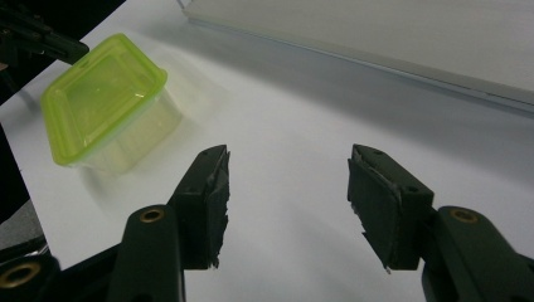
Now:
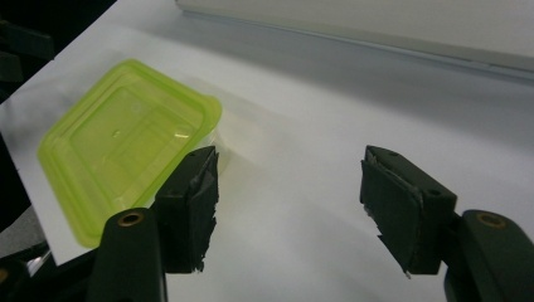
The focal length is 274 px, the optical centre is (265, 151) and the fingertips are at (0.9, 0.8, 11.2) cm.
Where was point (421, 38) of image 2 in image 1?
[420, 63]
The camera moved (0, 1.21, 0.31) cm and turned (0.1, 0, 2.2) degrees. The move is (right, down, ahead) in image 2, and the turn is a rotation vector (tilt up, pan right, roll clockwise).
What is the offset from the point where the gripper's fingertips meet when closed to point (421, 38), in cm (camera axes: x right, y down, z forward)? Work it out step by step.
Match in image 1: (420, 63)
Lens distortion: small
Without the rotation = (420, 63) rotated by (-0.1, 0, -2.2) degrees = (416, 58)
Disparity in y = 58 - 38 = 20 px
Pixels from centre = 58 - 151 = -93 px
Depth = (focal length × move down - pixels from centre × move ahead) / disparity = (274 × 1.21 - (-93) × 0.31) / 20 = (331.54 - (-28.83)) / 20 = 360.37 / 20 = 18.0 cm
Right of the camera ≈ 10.3 cm
Down from the camera ≈ -7.6 cm
Offset = (right, down, depth) - fingertips = (10.3, -7.6, 18.0) - (0.9, 0.8, 11.2) = (9.4, -8.4, 6.8) cm
Between the fingers? no
